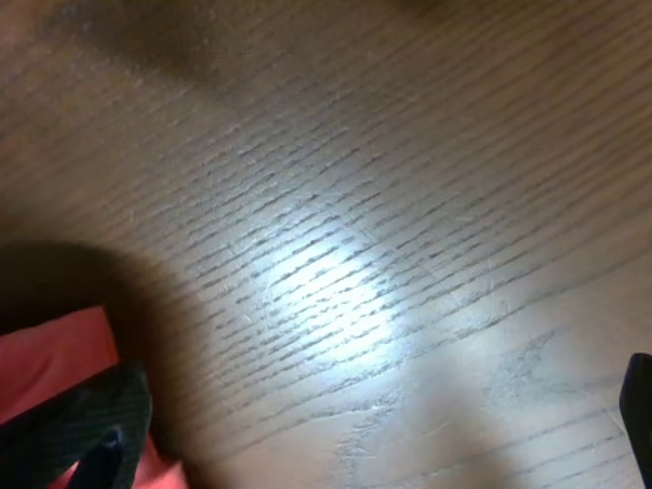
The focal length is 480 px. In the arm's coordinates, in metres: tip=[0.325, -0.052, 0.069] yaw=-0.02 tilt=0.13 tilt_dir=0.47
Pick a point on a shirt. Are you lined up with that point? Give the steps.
Shirt: at (0, 378)
Spot straight below the gripper: (354, 235)
Error right in the image ≈ -0.116 m
Error up in the image ≈ -0.036 m
Image right, in the arm's axes = (cos(yaw), sin(yaw)) = (cos(-0.02), sin(-0.02)) = (1.000, -0.020)
Image up, in the arm's axes = (-sin(yaw), cos(yaw)) = (0.020, 1.000)
Move = error right × image right + error up × image up = -0.116 × (1.000, -0.020) + (-0.036) × (0.020, 1.000) = (-0.117, -0.034) m
Goal = tip + move = (0.325, -0.052) + (-0.117, -0.034) = (0.208, -0.086) m
Distance to move = √((-0.117)² + (-0.034)²) = 0.122 m
Lined up (within 0.02 m)? 0.122 ≥ 0.02, so no
